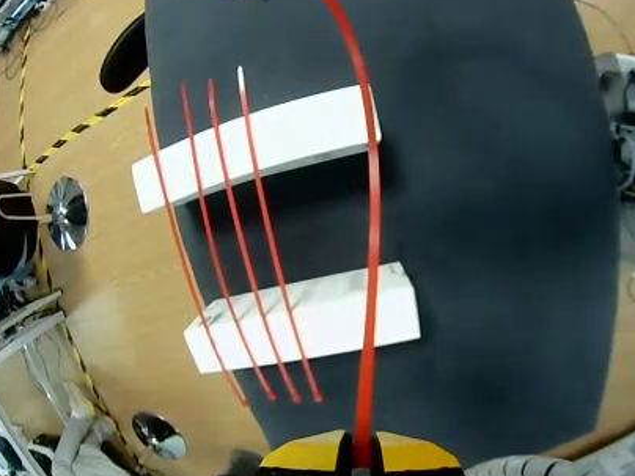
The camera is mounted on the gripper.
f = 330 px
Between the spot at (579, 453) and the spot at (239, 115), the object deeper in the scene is the spot at (579, 453).
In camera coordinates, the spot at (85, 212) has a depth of 52.7 inches.
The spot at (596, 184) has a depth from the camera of 15.1 inches.
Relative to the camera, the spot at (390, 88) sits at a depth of 16.0 inches.
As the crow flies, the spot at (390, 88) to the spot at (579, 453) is 94.3 inches.
